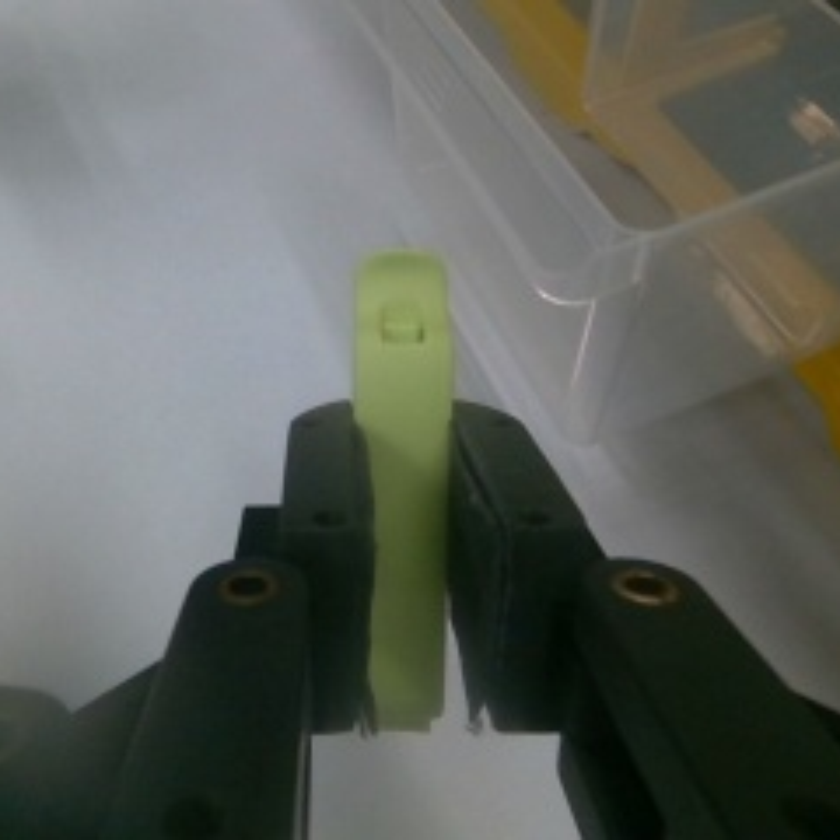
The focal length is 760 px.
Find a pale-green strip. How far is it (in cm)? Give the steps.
Position in the image: (400, 344)
Edges: (404, 253), (404, 729)
Size in pixels = 729 - 253 = 476 px
Physical size ≈ 5.8 cm
Distance from the camera = focal length · physical size / size in pixels = 760 · 5.8 / 476 = 9.3 cm
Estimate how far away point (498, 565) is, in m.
0.073
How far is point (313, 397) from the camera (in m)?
0.236
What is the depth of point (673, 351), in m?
0.163
